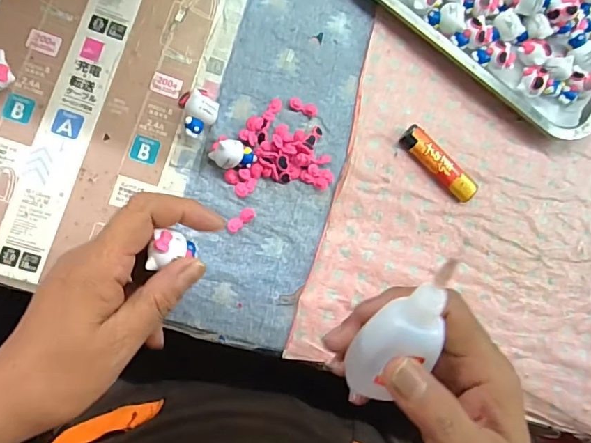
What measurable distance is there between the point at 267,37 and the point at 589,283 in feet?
1.194

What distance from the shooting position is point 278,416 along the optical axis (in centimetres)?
38.8

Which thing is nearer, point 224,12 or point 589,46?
point 224,12

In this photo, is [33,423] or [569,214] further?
[569,214]

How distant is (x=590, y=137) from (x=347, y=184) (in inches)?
9.62

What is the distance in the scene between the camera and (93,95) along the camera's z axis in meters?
0.347

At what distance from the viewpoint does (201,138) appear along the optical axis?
1.184 feet

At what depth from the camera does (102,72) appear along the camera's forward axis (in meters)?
0.351

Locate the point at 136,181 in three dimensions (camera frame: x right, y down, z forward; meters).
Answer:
(-0.124, -0.031, 0.347)

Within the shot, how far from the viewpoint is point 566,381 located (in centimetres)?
40.7

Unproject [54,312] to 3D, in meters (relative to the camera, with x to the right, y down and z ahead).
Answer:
(-0.124, 0.047, 0.228)

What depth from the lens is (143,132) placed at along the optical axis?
0.353 m

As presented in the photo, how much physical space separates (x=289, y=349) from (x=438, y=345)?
0.484 ft

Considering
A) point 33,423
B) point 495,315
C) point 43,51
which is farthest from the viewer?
point 495,315

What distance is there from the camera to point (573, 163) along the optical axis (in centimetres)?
43.3

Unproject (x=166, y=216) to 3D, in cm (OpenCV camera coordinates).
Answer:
(-7.3, -0.3, 25.3)

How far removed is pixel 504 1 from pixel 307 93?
0.665 feet

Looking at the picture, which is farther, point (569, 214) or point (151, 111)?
point (569, 214)

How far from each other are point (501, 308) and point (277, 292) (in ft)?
0.655

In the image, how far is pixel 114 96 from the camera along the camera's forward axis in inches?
13.81

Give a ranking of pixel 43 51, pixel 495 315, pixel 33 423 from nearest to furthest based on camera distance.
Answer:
pixel 33 423 < pixel 43 51 < pixel 495 315

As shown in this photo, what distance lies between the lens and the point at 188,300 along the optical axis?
0.346m

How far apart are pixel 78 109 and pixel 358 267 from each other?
256 millimetres
